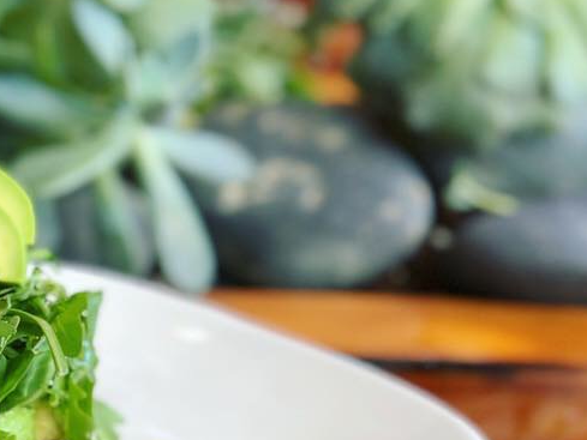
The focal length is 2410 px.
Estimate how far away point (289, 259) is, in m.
0.726
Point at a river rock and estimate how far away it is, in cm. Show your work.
Pixel: (316, 199)
Edge pixels: (196, 186), (433, 214)
Size in pixels = sqrt((433 - 196)^2 + (214 - 186)^2) = 239 px
Physical size: about 7.2 cm
Depth = focal length * physical size / size in pixels = 2410 * 7.2 / 239 = 72.6 cm
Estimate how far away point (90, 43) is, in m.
0.683
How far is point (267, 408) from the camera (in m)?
0.559
